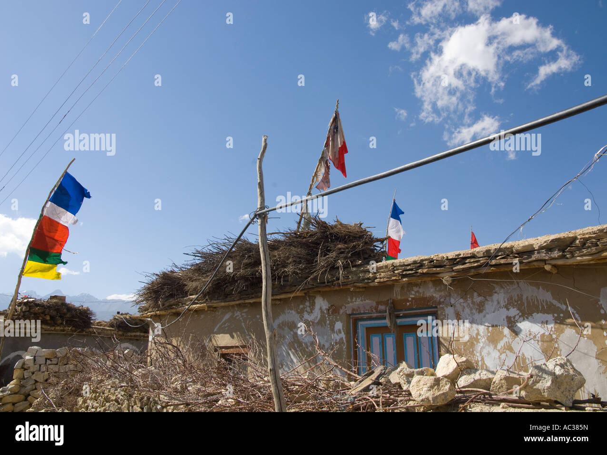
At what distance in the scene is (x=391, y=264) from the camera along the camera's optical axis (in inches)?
237

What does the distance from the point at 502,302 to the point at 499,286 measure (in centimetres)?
20

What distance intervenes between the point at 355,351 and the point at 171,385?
8.88 ft

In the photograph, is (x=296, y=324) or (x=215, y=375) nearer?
(x=215, y=375)

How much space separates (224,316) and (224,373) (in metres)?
2.93

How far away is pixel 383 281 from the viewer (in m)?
6.05

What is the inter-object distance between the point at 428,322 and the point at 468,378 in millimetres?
1764

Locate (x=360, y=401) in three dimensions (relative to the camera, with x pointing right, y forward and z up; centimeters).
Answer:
(59, 422, -178)

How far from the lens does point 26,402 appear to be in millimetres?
9543

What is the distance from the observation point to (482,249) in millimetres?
5138

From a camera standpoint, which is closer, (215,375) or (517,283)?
(517,283)

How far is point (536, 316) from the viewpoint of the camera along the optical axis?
482cm

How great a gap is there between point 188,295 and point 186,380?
11.8ft

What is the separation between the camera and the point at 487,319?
17.0 ft

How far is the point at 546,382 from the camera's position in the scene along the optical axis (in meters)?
3.42

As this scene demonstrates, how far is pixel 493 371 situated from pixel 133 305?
879cm

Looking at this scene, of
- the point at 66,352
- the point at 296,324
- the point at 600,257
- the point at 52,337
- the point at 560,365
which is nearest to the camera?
the point at 560,365

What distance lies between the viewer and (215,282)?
8.27 m

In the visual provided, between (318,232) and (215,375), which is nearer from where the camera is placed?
(215,375)

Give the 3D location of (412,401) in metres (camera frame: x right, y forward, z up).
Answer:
(1.05, 3.96, -1.67)

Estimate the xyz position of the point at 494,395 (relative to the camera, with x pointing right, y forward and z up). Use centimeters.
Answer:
(174, 375, -152)

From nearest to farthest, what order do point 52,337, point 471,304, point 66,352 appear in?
point 471,304 < point 66,352 < point 52,337

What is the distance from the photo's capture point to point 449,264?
17.8 feet
